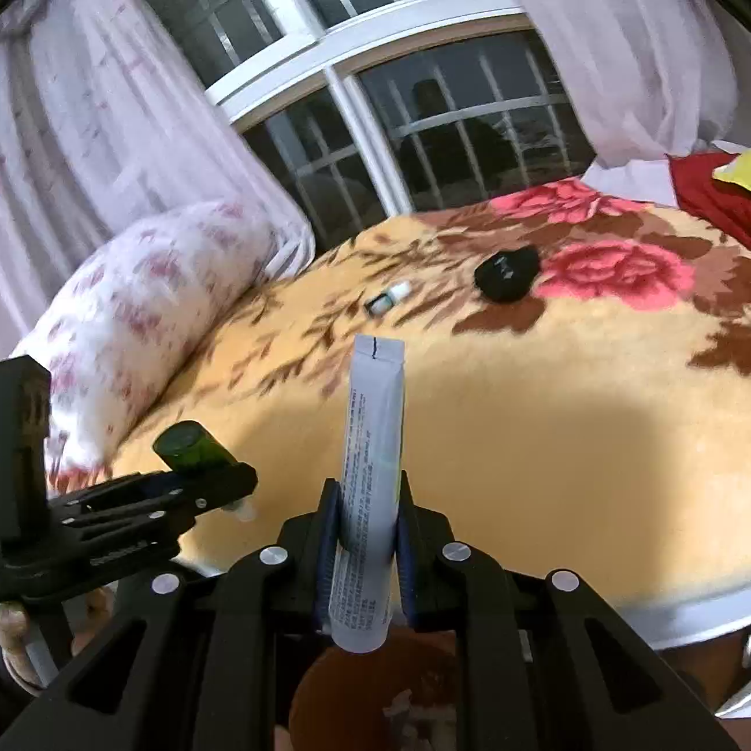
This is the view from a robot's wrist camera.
> For my lab report, what is the width of the white printed tube (cm)?
2 centimeters
> Tell me how far into the scene the white printed tube sits, measured from the camera.
A) 31 centimeters
B) 10 centimeters
C) 18 centimeters
D) 6 centimeters
B
